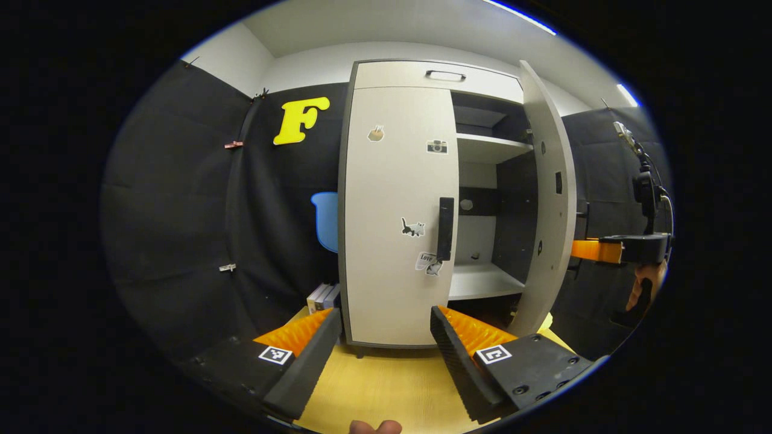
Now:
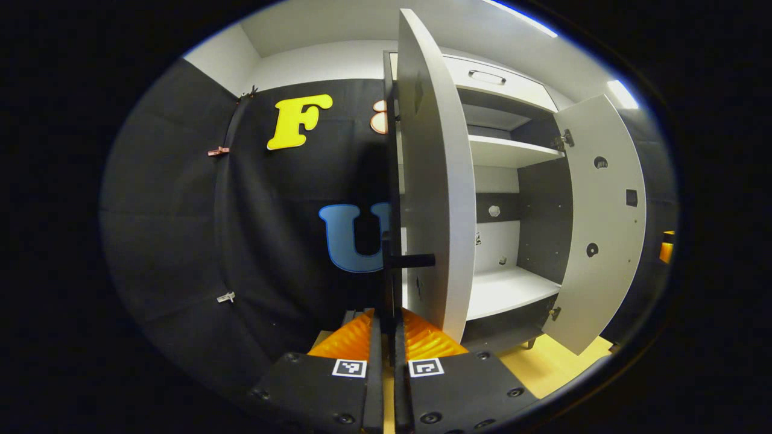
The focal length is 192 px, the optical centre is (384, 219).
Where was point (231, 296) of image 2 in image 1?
[232, 267]
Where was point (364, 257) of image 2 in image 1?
hidden
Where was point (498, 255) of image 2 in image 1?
[471, 250]
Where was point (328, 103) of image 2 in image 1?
[326, 105]
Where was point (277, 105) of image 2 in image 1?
[283, 106]
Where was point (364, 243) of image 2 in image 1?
hidden
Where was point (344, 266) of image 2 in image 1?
[329, 246]
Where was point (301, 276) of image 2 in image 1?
[293, 253]
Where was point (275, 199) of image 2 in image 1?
[277, 186]
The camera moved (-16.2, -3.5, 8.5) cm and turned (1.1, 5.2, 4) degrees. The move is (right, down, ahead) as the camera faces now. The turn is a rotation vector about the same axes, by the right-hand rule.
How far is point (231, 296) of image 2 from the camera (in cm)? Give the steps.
Same point in image 1: (232, 267)
Lens distortion: too large to triangulate
Depth ≈ 59.0 cm
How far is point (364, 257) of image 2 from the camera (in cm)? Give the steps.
Same point in image 1: hidden, so can't triangulate
Depth ≈ 75.6 cm
